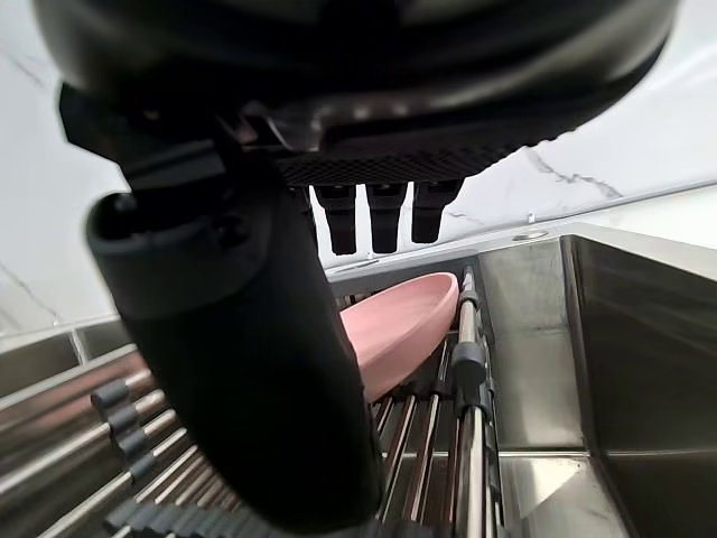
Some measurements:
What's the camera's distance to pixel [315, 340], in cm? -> 6.3 cm
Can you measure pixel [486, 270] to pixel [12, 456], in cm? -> 33.1 cm
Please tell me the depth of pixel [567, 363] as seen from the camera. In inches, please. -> 10.9 in
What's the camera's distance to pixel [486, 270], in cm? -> 28.8 cm
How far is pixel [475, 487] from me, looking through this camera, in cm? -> 10.1 cm
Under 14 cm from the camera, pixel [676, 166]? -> No
